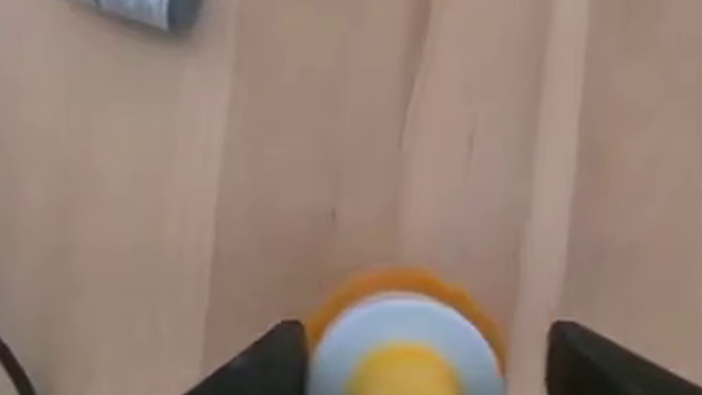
> If I'm looking through this camera, how far away is the spot at (x=508, y=298)?
Around 187 millimeters
> From where this photo was taken, how far away is the spot at (x=279, y=61)?
Around 194 millimeters
> Under 80 millimeters from the camera, the spot at (x=454, y=26)? (Y/N)
N
